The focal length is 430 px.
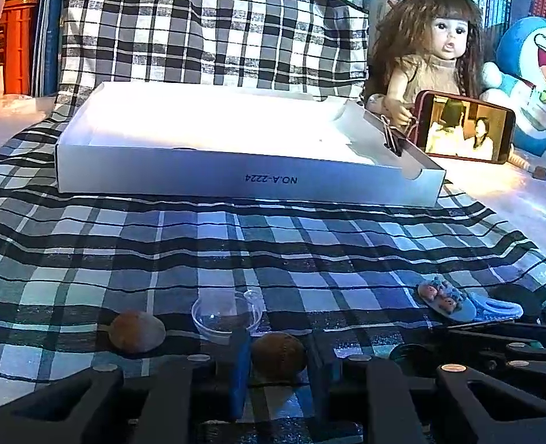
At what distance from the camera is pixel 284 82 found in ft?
1.726

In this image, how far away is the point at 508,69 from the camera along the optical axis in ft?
1.875

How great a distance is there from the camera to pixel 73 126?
12.14 inches

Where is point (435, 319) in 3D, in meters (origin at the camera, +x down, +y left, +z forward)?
(0.051, -0.086, 0.211)

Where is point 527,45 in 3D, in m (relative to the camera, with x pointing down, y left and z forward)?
(-0.273, -0.385, 0.531)

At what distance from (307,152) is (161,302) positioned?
25.2 centimetres

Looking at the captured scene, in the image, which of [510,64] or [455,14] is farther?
[510,64]

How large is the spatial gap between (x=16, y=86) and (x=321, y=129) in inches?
15.47

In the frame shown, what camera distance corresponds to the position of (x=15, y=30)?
16.89 inches

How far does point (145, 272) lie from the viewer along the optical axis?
21.5 centimetres

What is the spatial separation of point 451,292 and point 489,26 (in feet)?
2.052

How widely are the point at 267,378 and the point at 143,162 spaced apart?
0.563 feet

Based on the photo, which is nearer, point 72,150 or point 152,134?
point 72,150

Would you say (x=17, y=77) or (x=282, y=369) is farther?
(x=17, y=77)

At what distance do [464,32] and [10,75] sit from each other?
23.63 inches

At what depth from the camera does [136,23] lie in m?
0.450

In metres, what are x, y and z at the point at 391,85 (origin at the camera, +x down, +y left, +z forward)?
(-0.183, -0.157, 0.539)

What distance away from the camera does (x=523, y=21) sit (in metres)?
0.541

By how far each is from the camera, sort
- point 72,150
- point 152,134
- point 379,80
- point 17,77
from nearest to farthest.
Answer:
point 72,150, point 152,134, point 17,77, point 379,80

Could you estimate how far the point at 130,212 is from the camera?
264 mm

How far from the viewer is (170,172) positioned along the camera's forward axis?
0.282 meters

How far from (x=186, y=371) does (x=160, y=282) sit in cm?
12.4

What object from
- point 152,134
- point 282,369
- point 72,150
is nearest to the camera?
point 282,369
